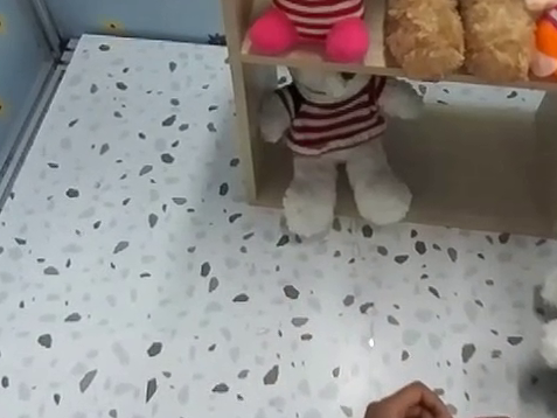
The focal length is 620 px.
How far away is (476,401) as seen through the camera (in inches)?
27.62

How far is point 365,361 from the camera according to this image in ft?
2.392

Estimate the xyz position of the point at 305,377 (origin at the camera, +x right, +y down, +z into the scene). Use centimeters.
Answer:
(3.1, 19.0, 72.5)

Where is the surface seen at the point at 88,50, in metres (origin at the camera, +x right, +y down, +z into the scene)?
(-0.310, -0.259, 0.988)

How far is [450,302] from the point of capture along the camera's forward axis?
0.760m

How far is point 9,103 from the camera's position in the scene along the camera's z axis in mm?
946

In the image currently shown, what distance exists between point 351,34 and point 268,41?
0.076 meters

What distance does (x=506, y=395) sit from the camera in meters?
0.703

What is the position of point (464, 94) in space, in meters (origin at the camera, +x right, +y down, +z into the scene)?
(0.284, -0.175, 0.920)

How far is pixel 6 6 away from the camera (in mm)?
898

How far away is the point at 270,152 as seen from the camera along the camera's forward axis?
0.818 meters

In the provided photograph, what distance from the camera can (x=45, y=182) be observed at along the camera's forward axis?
2.836 feet

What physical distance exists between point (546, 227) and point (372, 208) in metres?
0.233

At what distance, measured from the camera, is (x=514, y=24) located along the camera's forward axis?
50.5 centimetres
